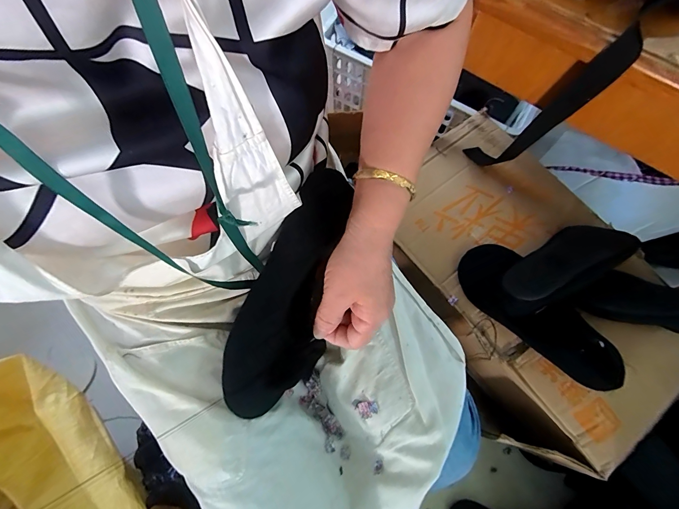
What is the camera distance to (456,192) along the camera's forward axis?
59.4 centimetres

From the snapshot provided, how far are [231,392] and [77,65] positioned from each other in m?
0.27

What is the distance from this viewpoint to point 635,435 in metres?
0.47

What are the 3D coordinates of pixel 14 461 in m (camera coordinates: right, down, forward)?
(-0.545, 0.348, 0.568)

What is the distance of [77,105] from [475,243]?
20.62 inches

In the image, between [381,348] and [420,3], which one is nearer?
[420,3]

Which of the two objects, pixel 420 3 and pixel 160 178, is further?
pixel 420 3

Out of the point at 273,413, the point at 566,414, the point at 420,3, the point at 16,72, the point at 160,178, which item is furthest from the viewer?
the point at 566,414

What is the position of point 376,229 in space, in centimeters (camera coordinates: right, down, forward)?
(3.0, -2.1, 28.1)

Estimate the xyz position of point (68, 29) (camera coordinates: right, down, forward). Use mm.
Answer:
(-108, -89, 134)

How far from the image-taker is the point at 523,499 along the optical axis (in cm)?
69.6

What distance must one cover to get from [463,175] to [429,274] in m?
0.19

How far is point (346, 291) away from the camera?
0.28m

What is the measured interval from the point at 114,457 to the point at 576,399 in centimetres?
68.7

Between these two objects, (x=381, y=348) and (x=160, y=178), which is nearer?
(x=160, y=178)

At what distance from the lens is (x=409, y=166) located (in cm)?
28.9

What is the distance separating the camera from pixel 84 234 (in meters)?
0.21

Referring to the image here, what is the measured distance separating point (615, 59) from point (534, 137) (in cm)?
12.7

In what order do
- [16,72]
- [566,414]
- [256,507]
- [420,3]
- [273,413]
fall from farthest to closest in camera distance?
[566,414]
[273,413]
[256,507]
[420,3]
[16,72]

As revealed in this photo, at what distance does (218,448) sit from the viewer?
31.9 cm

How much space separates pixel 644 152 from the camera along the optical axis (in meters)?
0.41

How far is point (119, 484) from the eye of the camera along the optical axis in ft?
1.54

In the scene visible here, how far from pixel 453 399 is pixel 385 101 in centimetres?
29.1
